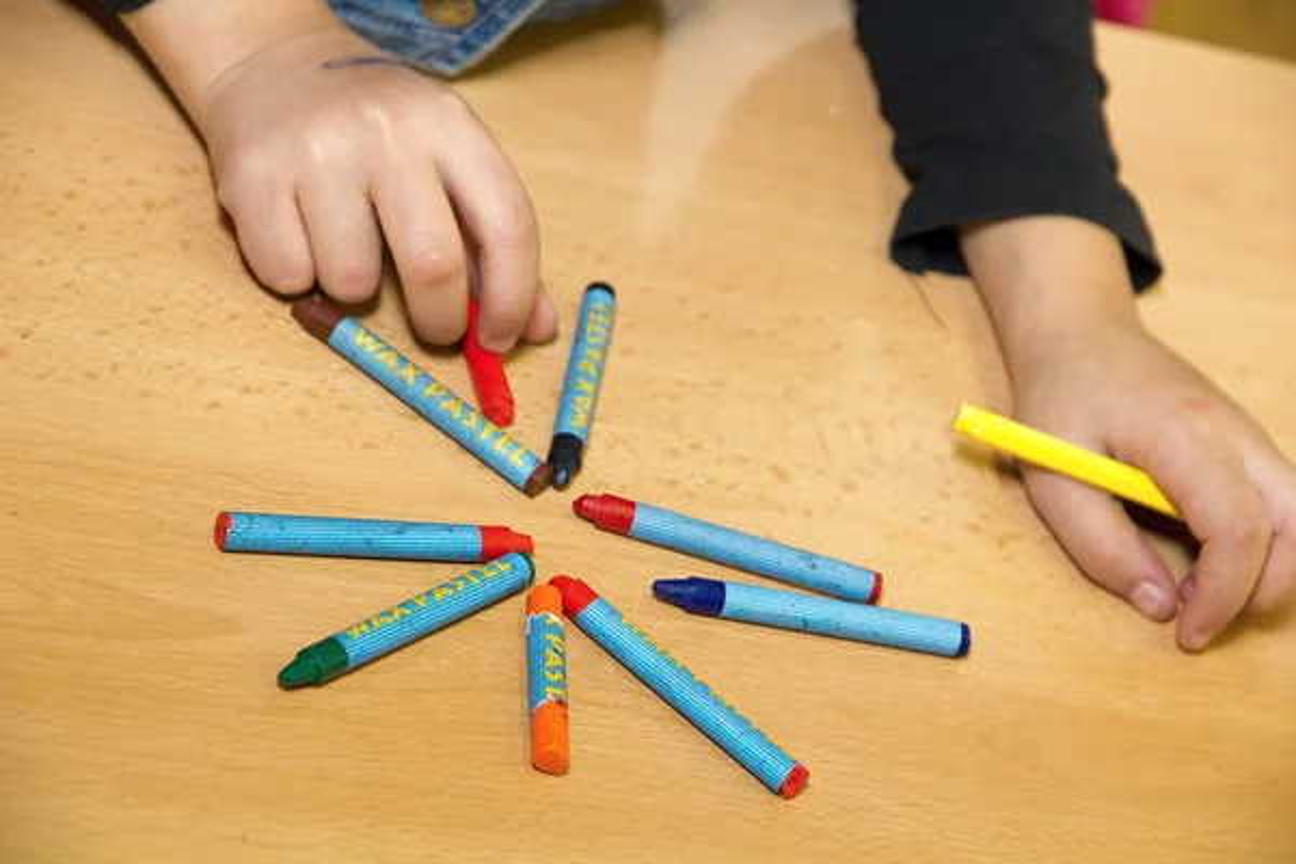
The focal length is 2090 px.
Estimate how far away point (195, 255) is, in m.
0.507
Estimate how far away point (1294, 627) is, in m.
0.518
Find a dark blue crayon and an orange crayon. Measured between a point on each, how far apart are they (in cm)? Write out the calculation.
Dark blue crayon: at (815, 614), depth: about 47.1 cm
Orange crayon: at (547, 681), depth: about 43.9 cm
Offset in the image plane: about 6.0 cm
Depth offset = 47.1 - 43.9 = 3.2 cm
Straight-line distance = sqrt(offset in the image plane^2 + depth offset^2) = sqrt(6.0^2 + 3.2^2) = 6.8 cm
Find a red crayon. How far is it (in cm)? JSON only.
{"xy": [487, 374], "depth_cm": 49.9}
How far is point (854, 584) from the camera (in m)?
0.481
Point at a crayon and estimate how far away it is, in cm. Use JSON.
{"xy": [366, 538], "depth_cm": 45.3}
